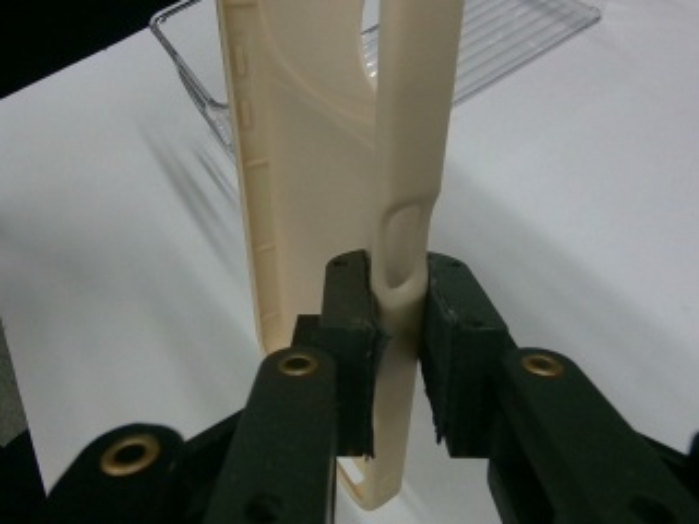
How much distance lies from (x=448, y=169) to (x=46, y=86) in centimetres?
32.1

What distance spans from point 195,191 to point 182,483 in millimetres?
242

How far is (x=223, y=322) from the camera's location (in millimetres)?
229

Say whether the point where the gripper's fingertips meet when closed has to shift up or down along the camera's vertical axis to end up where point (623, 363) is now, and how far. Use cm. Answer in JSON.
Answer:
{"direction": "down", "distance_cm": 3.4}

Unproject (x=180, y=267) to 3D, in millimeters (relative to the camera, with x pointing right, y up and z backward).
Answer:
(-89, -3, -251)

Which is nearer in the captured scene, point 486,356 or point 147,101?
point 486,356

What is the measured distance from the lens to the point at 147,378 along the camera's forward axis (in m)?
0.22

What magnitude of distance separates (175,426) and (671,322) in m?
0.21

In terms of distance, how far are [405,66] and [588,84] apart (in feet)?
0.87

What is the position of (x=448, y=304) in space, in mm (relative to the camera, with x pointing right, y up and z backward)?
(17, -7, -80)

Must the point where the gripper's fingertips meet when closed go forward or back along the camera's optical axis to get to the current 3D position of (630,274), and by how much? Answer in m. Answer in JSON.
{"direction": "forward", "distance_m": 0.095}

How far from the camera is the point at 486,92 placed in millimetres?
282

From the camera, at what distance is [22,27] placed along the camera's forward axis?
57.5 centimetres

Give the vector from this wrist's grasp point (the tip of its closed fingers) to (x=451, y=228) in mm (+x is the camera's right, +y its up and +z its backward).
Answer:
(41, 23, -123)

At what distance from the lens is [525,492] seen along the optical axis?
64 mm

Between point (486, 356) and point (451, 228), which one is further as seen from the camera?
point (451, 228)

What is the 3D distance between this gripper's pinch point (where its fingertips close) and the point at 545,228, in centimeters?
14.4

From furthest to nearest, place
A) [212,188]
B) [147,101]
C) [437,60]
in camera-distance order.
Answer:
[147,101] > [212,188] > [437,60]

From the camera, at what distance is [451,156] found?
0.855 feet

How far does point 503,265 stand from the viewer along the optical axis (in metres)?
0.22

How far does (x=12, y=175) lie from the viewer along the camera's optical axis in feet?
1.04

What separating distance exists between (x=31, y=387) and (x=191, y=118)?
0.18 m

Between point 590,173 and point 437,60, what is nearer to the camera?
point 437,60

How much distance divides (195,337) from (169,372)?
1.9 centimetres

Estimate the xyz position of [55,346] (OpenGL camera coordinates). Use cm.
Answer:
(-14.7, -4.2, -23.8)

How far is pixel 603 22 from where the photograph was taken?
299 mm

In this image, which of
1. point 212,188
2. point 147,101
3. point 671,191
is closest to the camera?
point 671,191
